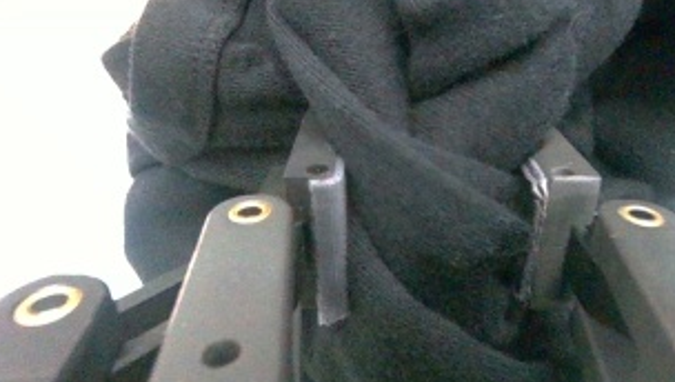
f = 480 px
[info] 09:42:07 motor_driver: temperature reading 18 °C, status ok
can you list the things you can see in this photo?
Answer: there's a crumpled black cloth, a two-fingered gripper and a bright white background.
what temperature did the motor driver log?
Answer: the motor driver logged 18 °C.
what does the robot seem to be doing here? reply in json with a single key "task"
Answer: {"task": "picking up or handling a piece of fabric"}
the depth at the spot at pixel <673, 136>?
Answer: The picture puts the spot at pixel <673, 136> at a depth of 10.7 centimetres.
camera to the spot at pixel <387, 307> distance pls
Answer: The estimated depth of the spot at pixel <387, 307> from the camera is 8.7 centimetres.
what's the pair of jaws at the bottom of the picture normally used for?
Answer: it's used for gripping and holding things so they can be picked up or moved.
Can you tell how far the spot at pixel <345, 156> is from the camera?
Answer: The spot at pixel <345, 156> has a depth from the camera of 8.9 centimetres.
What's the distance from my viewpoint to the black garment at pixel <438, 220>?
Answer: Along the camera's viewing axis, the black garment at pixel <438, 220> is 8.3 centimetres out.
